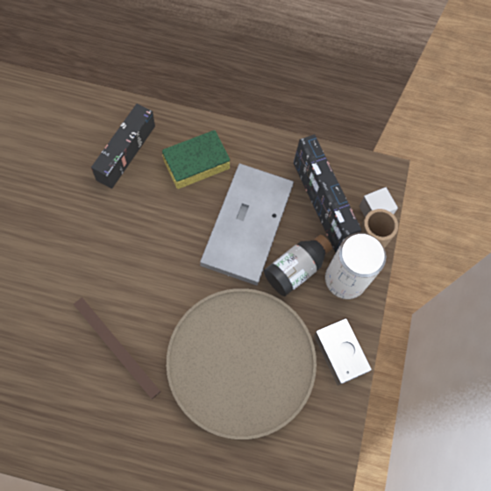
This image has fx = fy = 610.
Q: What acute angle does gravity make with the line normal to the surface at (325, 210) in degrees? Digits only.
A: 90
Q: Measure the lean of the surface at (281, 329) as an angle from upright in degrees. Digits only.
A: 88
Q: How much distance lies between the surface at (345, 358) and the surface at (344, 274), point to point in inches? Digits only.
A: 5.0
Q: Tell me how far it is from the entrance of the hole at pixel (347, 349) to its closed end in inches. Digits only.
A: 0.4
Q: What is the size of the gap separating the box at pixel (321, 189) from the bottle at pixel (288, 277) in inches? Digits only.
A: 0.4
